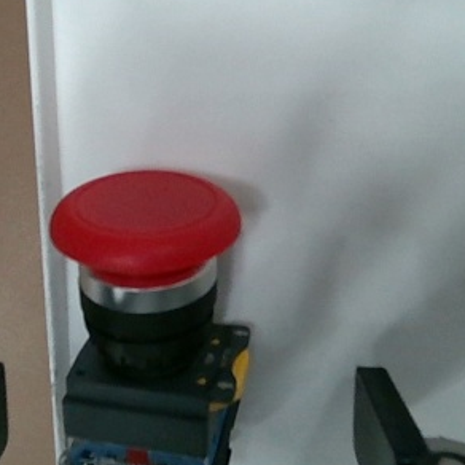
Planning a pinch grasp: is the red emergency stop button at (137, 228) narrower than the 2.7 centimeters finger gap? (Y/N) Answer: N
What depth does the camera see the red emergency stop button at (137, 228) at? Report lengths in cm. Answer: approx. 16.6 centimeters
